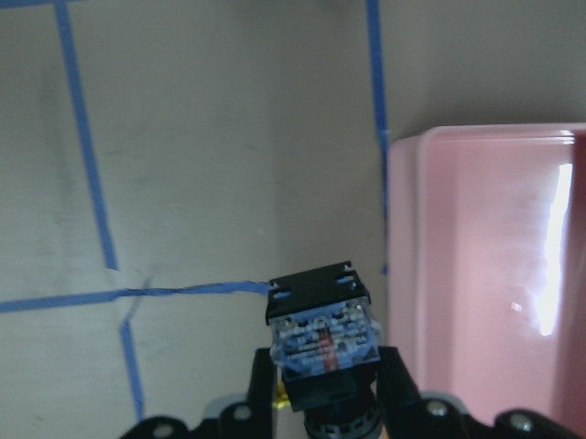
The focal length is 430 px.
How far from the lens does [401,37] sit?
0.33 metres

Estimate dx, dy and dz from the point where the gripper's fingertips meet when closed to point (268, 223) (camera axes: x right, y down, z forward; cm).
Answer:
(-3.3, -5.6, 19.3)

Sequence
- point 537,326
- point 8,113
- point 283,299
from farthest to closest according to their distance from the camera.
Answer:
point 537,326
point 8,113
point 283,299

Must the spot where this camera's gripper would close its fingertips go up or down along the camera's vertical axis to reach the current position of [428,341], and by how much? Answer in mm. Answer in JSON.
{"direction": "down", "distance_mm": 48}

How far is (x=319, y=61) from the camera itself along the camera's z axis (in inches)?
13.05

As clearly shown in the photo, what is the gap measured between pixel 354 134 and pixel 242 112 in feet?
0.30

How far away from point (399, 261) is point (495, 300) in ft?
0.30

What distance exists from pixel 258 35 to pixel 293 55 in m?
0.03

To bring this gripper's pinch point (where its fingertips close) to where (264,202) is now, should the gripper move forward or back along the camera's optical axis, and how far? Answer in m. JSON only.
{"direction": "forward", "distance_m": 0.190}

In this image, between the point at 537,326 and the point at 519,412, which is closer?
the point at 519,412

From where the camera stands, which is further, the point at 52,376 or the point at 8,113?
the point at 52,376

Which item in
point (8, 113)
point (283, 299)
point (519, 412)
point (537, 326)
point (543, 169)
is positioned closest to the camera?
point (519, 412)

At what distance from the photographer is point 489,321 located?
373 mm

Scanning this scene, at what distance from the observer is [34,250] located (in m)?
0.35

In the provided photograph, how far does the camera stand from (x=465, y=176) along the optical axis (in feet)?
1.15

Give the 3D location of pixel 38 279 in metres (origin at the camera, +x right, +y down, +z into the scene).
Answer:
(-0.213, 0.049, 0.354)

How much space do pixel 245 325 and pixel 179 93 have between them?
199mm

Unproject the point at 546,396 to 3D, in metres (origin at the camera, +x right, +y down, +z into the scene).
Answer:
(0.233, 0.163, 0.391)

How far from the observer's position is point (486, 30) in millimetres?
332

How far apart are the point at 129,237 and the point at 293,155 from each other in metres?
0.15

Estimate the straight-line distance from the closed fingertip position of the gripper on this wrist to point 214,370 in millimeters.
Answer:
242

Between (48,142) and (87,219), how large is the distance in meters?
0.07

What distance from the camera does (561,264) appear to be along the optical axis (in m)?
0.37

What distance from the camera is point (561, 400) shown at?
392 millimetres

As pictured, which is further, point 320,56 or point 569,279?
point 569,279

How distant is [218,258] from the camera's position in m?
0.36

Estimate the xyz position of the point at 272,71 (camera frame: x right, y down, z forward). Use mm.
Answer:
(-17, -117, 331)
